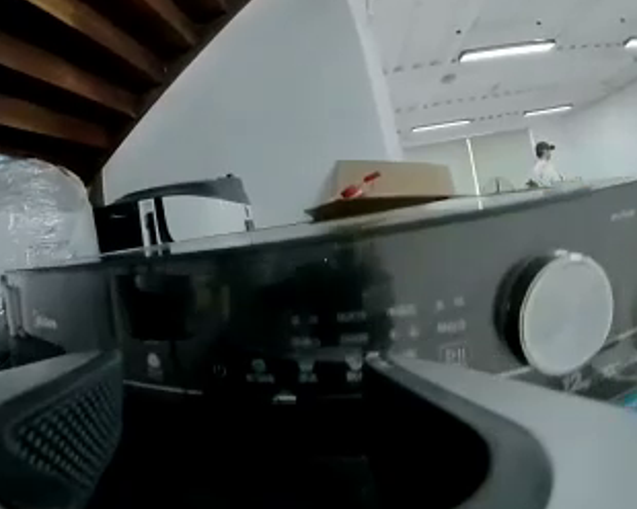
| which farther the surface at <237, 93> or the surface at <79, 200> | the surface at <237, 93> |
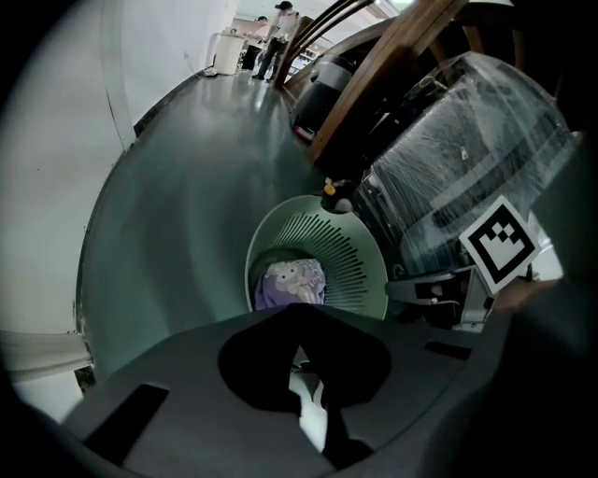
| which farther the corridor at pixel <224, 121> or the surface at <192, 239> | the corridor at pixel <224, 121> |
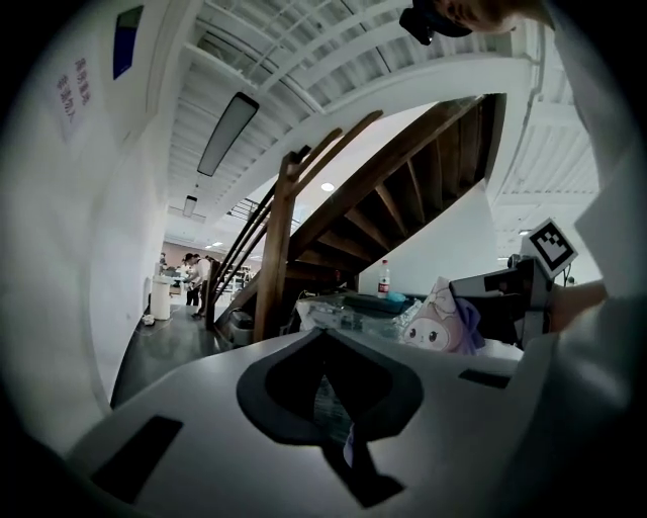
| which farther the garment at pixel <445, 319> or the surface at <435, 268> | the surface at <435, 268> |
